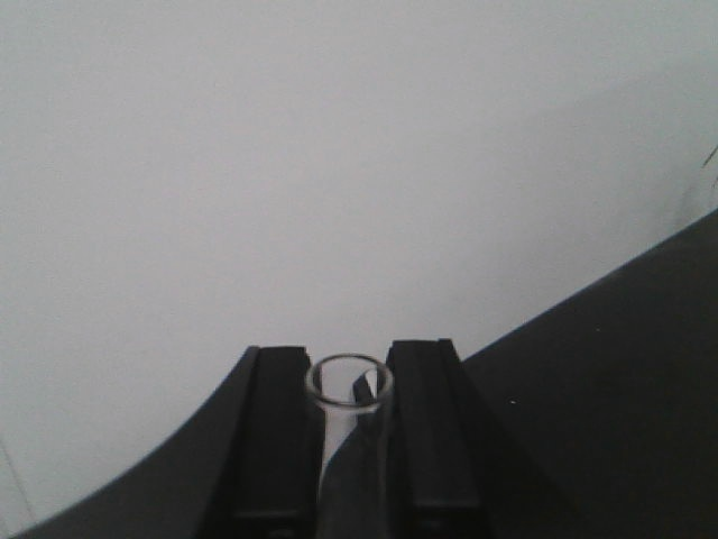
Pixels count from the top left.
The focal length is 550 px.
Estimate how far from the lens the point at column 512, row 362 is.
Roughly 929 mm from the viewpoint.
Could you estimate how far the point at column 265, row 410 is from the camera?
The depth is 102 mm.
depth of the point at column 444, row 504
Around 76 mm.
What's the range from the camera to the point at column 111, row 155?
633 mm.
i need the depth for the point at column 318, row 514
Estimated at 84 mm.
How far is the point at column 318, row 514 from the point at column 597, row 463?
About 697 mm apart.
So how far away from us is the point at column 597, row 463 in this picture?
Looks like 671 mm.
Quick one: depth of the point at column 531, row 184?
It's 1043 mm away.
